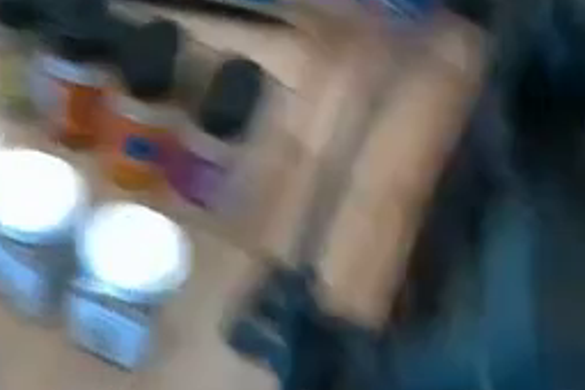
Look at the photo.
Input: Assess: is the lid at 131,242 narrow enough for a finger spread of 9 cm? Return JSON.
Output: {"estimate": true}
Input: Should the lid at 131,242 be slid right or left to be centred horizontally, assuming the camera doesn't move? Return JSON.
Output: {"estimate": "right"}
